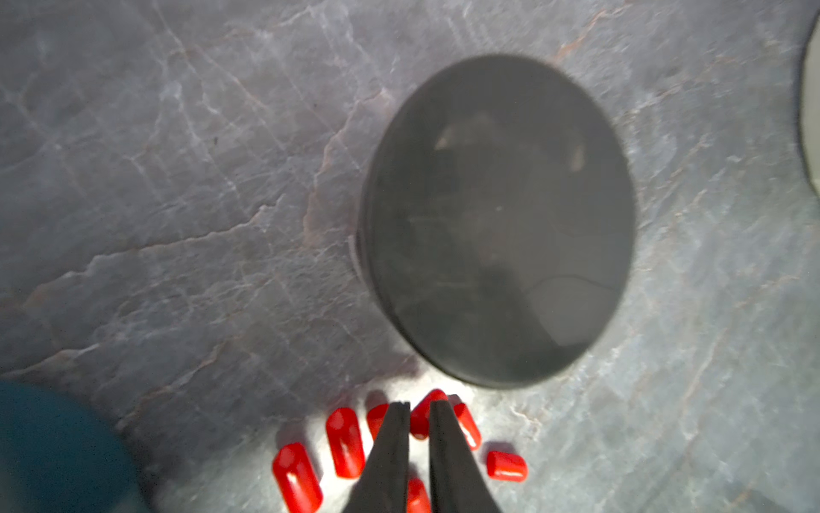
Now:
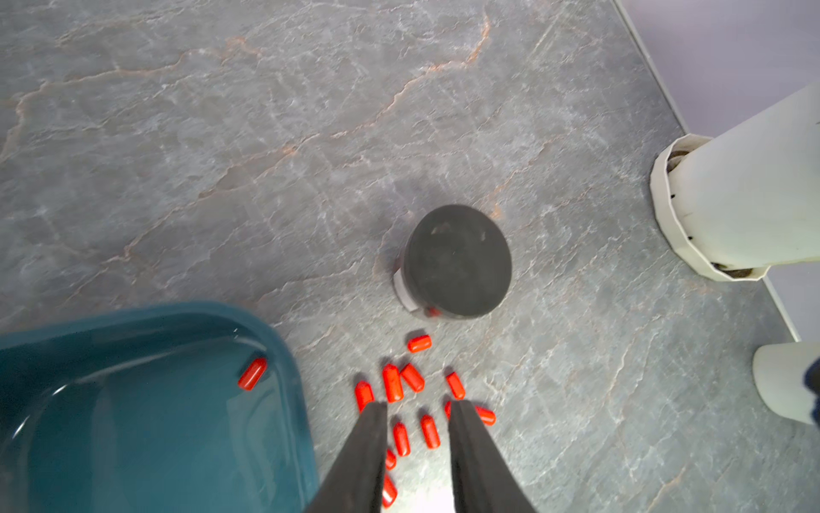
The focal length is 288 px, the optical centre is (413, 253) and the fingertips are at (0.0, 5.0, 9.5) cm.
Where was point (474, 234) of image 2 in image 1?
[557, 149]
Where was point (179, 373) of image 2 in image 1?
out of view
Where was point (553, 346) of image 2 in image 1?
[621, 342]
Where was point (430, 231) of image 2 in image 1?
[434, 141]
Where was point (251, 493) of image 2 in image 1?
out of view
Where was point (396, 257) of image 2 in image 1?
[355, 197]
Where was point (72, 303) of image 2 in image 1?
out of view
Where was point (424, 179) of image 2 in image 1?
[419, 15]
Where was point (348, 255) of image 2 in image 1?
[247, 191]
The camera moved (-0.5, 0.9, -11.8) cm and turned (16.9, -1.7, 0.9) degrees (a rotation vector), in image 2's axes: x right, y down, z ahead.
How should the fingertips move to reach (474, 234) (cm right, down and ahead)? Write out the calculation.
Match in image 1: (557, 149)
Lens distortion: small
With the camera's turn undone = (557, 149) rotated by (-16.9, 1.7, -0.9) degrees = (558, 235)
Disparity in x = 558 − 474 = 84 px
Pixels from centre = 558 − 413 = 145 px
Depth = (focal length × move right − pixels from centre × move ahead) ÷ disparity = (288 × (-0.5) − 145 × (-11.8)) ÷ 84 = (-144 − (-1711)) ÷ 84 = 1567 ÷ 84 = 18.7 cm
Right of the camera = (x − centre x) × depth ÷ focal length = (474 − 413) × 18.7 ÷ 288 = 4.0 cm
Down from the camera = (y − centre y) × depth ÷ focal length = (234 − 253) × 18.7 ÷ 288 = -1.2 cm
From the fingertips = (right, down, depth) − fingertips = (4.0, -1.2, 18.7) − (0.0, 5.0, 9.5) = (4.0, -6.2, 9.2) cm
Between the fingers? no
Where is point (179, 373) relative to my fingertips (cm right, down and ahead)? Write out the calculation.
Match in image 1: out of view, so can't triangulate
Estimated depth ≈ 17.7 cm
Right of the camera ≈ -14.4 cm
Down from the camera ≈ 6.9 cm
From the fingertips = (right, down, depth) − fingertips = (-14.4, 6.9, 17.7) − (0.0, 5.0, 9.5) = (-14.4, 1.9, 8.2) cm
Between the fingers? no
